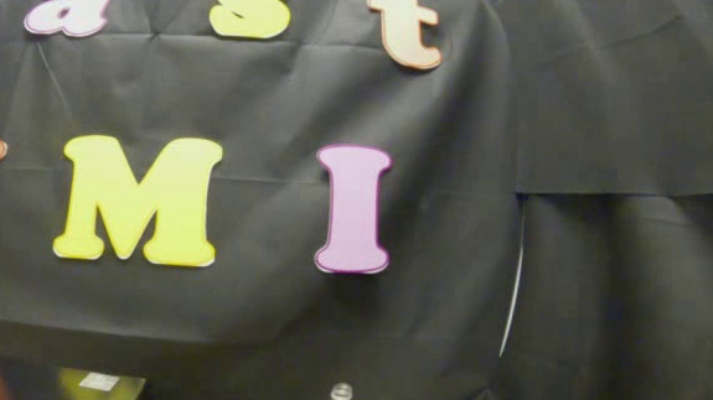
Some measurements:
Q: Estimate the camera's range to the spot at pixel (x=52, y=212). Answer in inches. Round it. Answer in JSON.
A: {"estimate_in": 26}
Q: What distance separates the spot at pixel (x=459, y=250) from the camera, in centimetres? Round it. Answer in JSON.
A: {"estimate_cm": 94}
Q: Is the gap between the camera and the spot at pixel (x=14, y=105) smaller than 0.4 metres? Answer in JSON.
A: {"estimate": false}
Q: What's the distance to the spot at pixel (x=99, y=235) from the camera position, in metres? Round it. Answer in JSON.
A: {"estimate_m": 0.70}
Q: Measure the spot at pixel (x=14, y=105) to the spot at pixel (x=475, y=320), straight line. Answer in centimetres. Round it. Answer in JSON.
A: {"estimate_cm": 125}
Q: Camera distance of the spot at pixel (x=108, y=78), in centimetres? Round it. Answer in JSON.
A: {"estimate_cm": 75}
